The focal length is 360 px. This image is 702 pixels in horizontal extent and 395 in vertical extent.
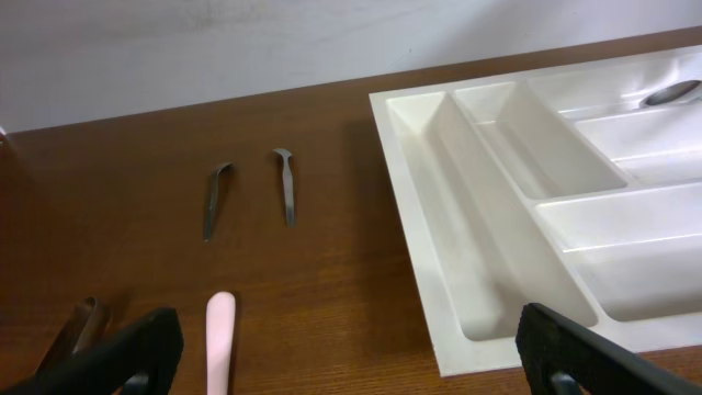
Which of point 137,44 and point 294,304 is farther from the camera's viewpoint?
point 137,44

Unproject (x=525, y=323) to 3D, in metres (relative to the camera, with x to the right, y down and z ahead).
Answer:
(0.045, 0.032, 0.092)

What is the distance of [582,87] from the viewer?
41.6cm

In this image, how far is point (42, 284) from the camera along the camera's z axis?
0.323 meters

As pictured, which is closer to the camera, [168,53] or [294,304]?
[294,304]

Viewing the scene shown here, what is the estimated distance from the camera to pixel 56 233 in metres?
0.376

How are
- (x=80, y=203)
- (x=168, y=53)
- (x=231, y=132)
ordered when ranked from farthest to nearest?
(x=168, y=53) > (x=231, y=132) > (x=80, y=203)

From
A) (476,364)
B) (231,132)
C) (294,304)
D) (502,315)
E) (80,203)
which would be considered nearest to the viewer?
(476,364)

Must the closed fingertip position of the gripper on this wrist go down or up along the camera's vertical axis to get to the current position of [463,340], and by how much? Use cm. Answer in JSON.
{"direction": "down", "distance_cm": 3.9}

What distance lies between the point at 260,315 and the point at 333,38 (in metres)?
0.440

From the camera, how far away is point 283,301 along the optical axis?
11.00 inches

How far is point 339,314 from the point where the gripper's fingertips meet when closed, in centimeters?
17.7

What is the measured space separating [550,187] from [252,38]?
1.497ft

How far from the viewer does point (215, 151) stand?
1.516ft

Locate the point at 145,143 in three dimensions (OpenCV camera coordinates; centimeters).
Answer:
(-29.6, -7.9, 50.5)

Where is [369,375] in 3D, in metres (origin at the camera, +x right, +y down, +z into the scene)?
(0.011, 0.114, 0.228)

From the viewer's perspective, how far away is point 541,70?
41.7cm

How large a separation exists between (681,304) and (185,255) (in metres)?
0.385

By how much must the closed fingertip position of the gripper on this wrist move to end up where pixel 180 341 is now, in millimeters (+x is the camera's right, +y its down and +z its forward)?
(-46, 5, 1)

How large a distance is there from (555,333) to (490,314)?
189mm

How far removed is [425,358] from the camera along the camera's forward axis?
0.762 feet

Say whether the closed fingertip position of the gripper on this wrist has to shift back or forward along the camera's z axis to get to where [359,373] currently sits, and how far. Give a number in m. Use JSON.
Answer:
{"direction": "forward", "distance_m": 0.135}

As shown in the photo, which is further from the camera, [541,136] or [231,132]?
[231,132]

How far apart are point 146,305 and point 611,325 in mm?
324

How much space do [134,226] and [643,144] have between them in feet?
1.710

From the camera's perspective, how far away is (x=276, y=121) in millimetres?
507

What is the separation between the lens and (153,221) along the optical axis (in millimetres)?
372
